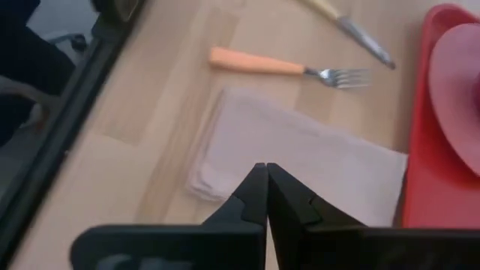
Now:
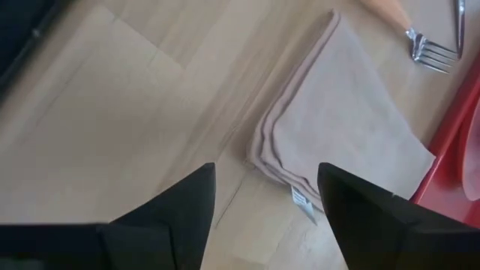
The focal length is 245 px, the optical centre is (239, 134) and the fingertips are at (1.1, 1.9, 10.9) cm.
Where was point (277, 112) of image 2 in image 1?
[201, 156]
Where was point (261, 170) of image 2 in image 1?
[197, 195]
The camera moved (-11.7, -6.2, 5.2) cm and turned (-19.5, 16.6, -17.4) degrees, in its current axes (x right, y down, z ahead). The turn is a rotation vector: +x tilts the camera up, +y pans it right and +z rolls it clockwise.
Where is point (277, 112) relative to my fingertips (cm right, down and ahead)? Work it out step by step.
Match in image 1: (201, 156)
Lens distortion: small
Without the rotation = (201, 156) rotated by (19.5, -16.6, 17.4) degrees = (128, 44)
Shift in x = 128 - 277 = -149 px
Pixels from centre = 128 - 239 = -111 px
Depth = (focal length * move right - pixels from centre * move ahead) / shift = (245 * (-11.7) - (-111) * 5.2) / (-149) = (-2866.5 - (-577.2)) / (-149) = -2289.3 / (-149) = 15.4 cm
Right of the camera = (x - centre x) * depth / focal length = (277 - 239) * 15.4 / 245 = 2.4 cm
Down from the camera = (y - centre y) * depth / focal length = (112 - 134) * 15.4 / 245 = -1.4 cm
From the fingertips = (right, down, depth) - fingertips = (2.4, -1.4, 15.4) - (1.1, 1.9, 10.9) = (1.3, -3.3, 4.5) cm
Is that point where the fingertips would close? no
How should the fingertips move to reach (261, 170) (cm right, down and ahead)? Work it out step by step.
Match in image 1: (197, 195)
Lens distortion: small
Without the rotation = (197, 195) rotated by (19.5, -16.6, 17.4) degrees = (114, 85)
Shift in x = 114 - 261 = -147 px
Pixels from centre = 114 - 239 = -125 px
Depth = (focal length * move right - pixels from centre * move ahead) / shift = (245 * (-11.7) - (-125) * 5.2) / (-147) = (-2866.5 - (-650)) / (-147) = -2216.5 / (-147) = 15.1 cm
Right of the camera = (x - centre x) * depth / focal length = (261 - 239) * 15.1 / 245 = 1.4 cm
Down from the camera = (y - centre y) * depth / focal length = (170 - 134) * 15.1 / 245 = 2.2 cm
From the fingertips = (right, down, depth) - fingertips = (1.4, 2.2, 15.1) - (1.1, 1.9, 10.9) = (0.3, 0.3, 4.2) cm
Is that point where the fingertips would close? no
